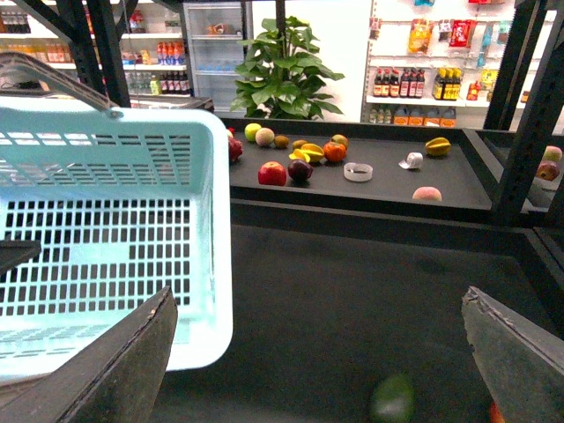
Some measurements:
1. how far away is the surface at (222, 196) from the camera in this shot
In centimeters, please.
33.3 centimeters
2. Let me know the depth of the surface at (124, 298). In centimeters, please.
48.5 centimeters
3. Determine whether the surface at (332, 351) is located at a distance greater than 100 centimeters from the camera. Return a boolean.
false
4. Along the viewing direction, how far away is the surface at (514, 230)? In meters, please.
0.804 meters
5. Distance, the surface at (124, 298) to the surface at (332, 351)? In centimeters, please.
34.9 centimeters
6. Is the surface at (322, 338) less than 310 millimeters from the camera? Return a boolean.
false
